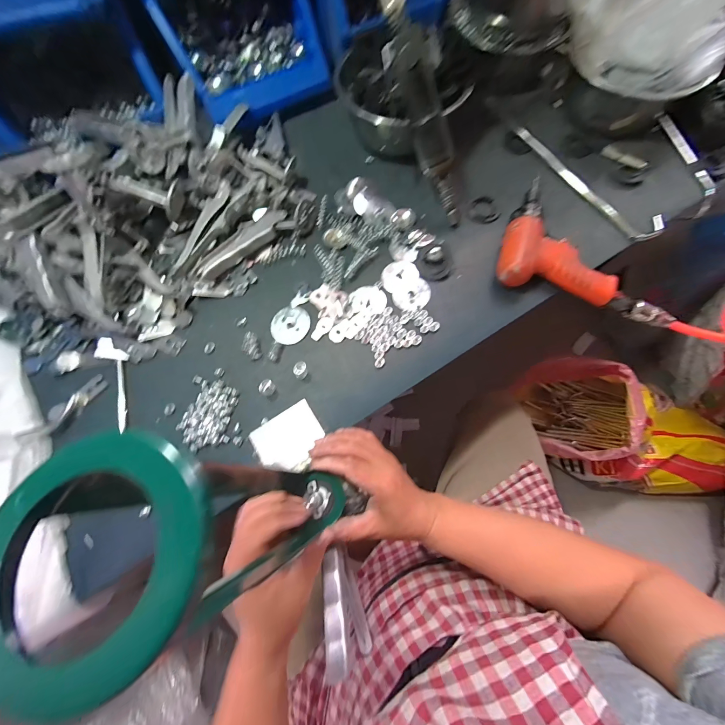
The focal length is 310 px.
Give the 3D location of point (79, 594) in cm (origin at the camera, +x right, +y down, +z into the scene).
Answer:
(-28.0, 23.0, 30.3)

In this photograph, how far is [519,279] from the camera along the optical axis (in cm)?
37.1

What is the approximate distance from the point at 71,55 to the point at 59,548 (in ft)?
2.02

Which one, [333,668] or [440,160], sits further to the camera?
[440,160]

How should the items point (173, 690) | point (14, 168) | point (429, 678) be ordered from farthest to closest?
1. point (173, 690)
2. point (14, 168)
3. point (429, 678)

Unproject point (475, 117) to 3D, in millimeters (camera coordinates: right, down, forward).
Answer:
(177, -383, 480)

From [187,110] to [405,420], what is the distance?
0.80m

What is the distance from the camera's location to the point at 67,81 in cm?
41.4

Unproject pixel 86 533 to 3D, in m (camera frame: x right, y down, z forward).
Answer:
(-0.287, 0.178, 0.318)

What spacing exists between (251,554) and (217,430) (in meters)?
0.16

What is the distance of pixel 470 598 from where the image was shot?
315 millimetres

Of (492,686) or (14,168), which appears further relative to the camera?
(14,168)

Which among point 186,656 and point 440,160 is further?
point 186,656

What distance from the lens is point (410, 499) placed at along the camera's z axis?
0.29 m

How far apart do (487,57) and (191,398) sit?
25.59 inches

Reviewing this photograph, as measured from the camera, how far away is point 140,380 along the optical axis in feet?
1.21

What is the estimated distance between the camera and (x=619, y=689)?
0.607ft

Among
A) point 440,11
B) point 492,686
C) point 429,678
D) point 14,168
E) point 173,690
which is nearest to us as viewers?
point 492,686

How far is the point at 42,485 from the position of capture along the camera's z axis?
32.2cm

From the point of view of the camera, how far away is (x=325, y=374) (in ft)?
1.21

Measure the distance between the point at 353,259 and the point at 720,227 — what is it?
2.604 ft

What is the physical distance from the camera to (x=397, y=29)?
321 mm

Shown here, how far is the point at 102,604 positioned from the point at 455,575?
37.9cm
